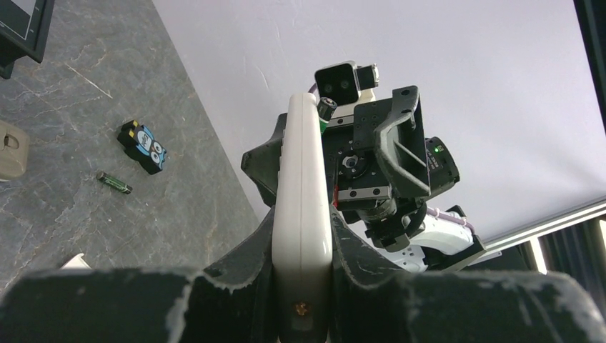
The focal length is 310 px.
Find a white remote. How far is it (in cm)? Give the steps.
Pixel: (301, 215)
Edge pixels: (274, 217), (329, 217)
Span in the image = 329 - 274 = 55 px
Real span ~ 1.7 cm
Depth = focal length * real span / span in the image = 310 * 1.7 / 55 = 9.6 cm
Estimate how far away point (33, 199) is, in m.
0.264
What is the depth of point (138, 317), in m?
0.036
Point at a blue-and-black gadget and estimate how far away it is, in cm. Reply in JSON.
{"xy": [143, 146], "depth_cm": 41.8}
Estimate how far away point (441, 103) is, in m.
0.788
